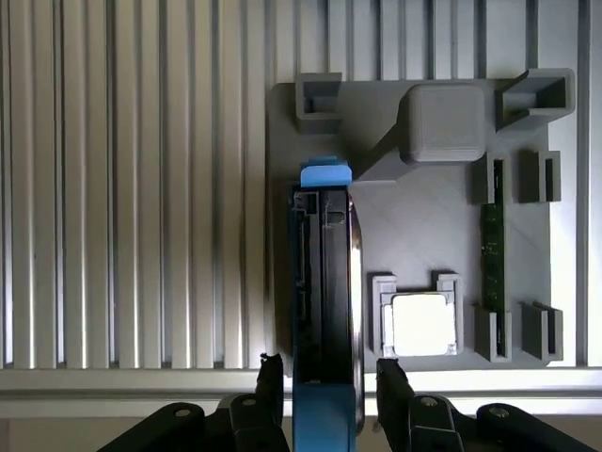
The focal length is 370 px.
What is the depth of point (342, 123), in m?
0.27
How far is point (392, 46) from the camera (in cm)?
27.5
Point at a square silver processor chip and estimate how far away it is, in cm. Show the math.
Position in the image: (419, 320)
Edge pixels: (382, 325), (455, 323)
Size in pixels = sqrt((455 - 382)^2 + (325 - 323)^2) = 73 px
Physical size ≈ 5.1 cm
Depth = focal length * physical size / size in pixels = 370 * 5.1 / 73 = 25.8 cm
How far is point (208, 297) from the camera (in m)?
0.28
